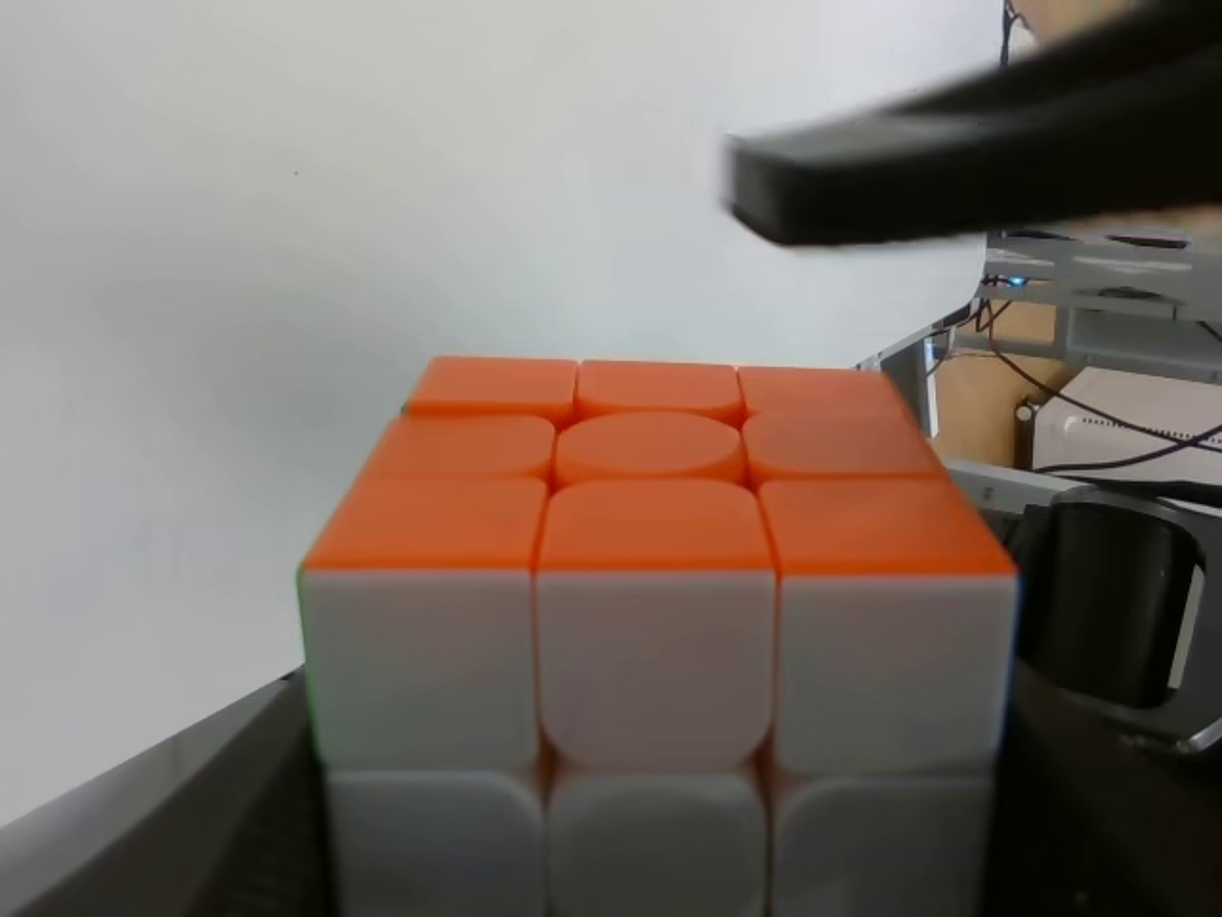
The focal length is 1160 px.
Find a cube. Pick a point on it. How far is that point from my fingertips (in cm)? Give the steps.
Where the fingertips would meet: pixel (652, 731), depth ≈ 12.0 cm
Cube: pixel (655, 587), depth ≈ 8.4 cm
Ahead = object depth - fingertip depth = 8.4 - 12.0 = -3.6 cm
Right of the fingertips ≈ -0.1 cm
Down from the fingertips ≈ -1.9 cm
Straight-line distance = √(ahead² + right² + down²) = √((-3.6)² + (-0.1)² + (-1.9)²) = 4.1 cm
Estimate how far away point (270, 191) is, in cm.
35.0
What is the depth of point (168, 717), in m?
0.36
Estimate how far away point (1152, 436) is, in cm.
281.5
